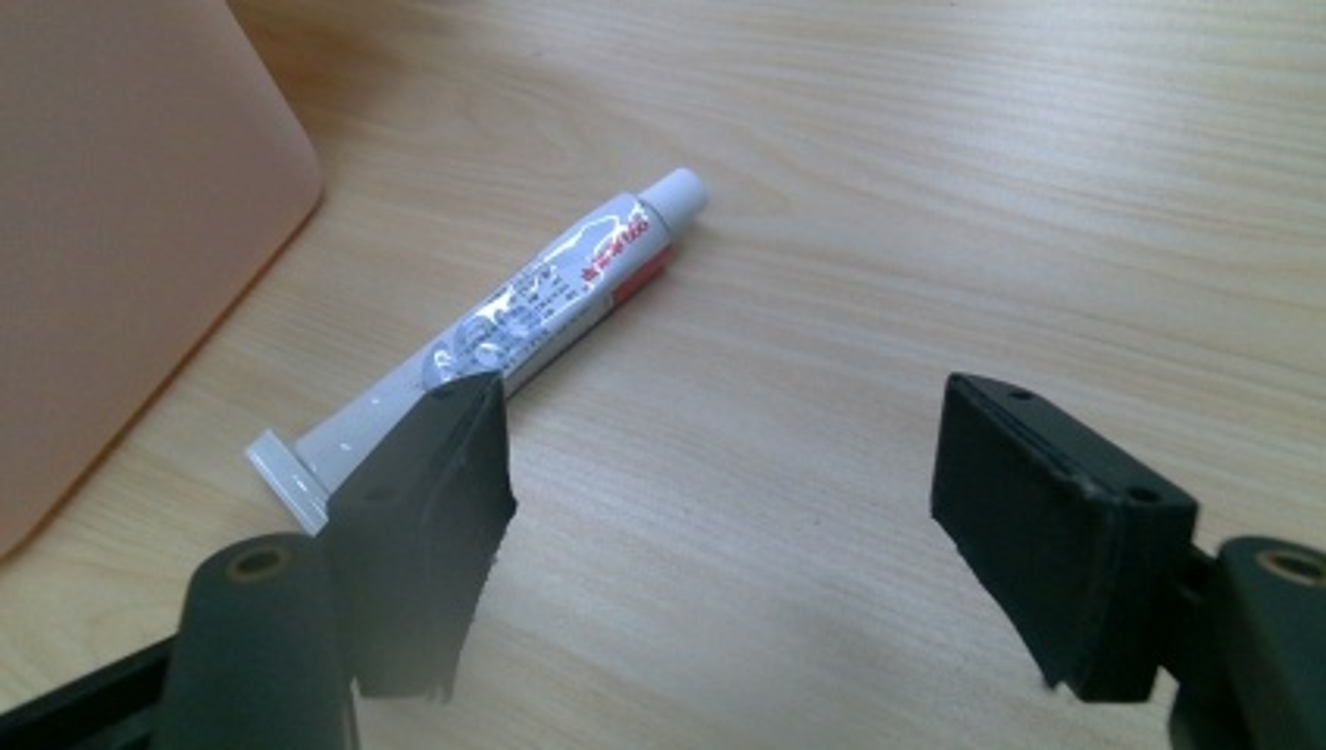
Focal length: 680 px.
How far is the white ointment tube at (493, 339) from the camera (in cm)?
17.2
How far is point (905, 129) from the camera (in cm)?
20.7
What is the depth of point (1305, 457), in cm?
15.0
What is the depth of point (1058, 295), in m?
0.175
